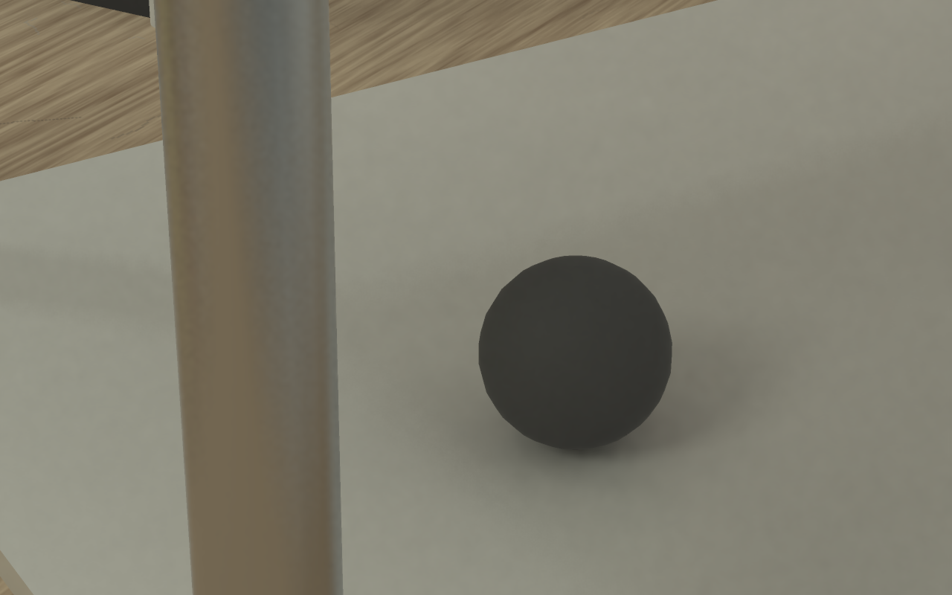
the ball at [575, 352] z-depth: 0.451 m
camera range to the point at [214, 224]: 0.285 m
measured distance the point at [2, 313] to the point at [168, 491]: 0.084 m
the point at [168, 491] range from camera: 0.462 m
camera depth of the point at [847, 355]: 0.509 m
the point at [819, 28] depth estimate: 0.666 m
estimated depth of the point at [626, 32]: 0.663 m
